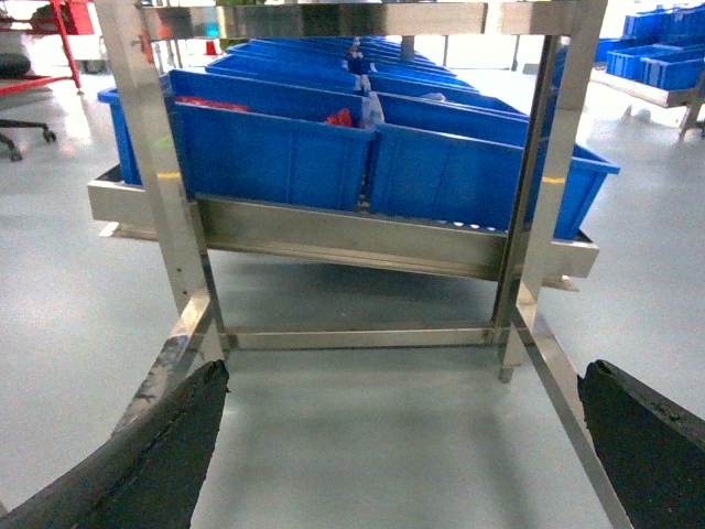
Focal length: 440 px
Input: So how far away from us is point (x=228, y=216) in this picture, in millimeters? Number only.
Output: 815
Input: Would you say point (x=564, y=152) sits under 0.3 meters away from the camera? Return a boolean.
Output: false
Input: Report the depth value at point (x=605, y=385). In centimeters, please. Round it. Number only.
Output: 9
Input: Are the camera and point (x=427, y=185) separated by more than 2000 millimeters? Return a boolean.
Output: false
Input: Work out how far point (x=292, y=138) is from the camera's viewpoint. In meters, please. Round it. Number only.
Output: 0.79
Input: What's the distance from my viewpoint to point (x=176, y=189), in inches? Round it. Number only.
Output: 27
